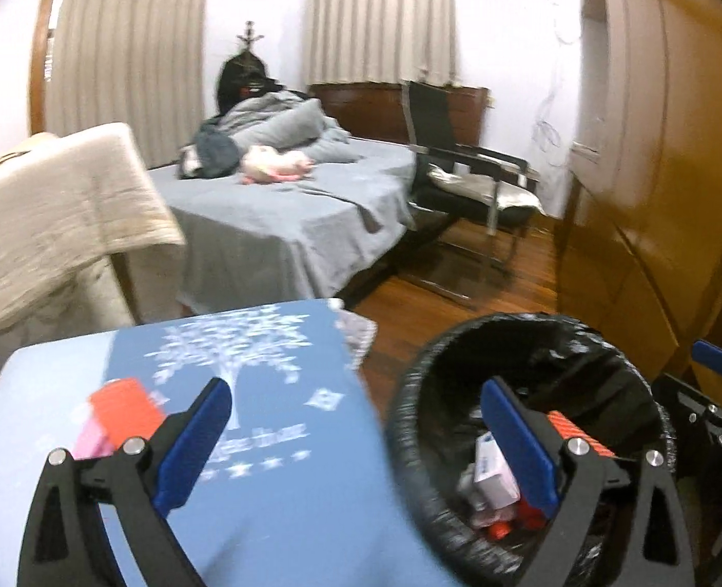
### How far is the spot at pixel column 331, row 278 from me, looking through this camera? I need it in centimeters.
102.6

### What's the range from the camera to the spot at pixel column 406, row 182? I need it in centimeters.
138.0

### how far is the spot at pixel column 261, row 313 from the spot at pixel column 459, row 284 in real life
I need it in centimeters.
122.9

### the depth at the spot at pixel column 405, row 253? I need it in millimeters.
1561

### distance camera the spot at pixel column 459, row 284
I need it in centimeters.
147.7

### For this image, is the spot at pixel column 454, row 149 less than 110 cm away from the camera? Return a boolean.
false

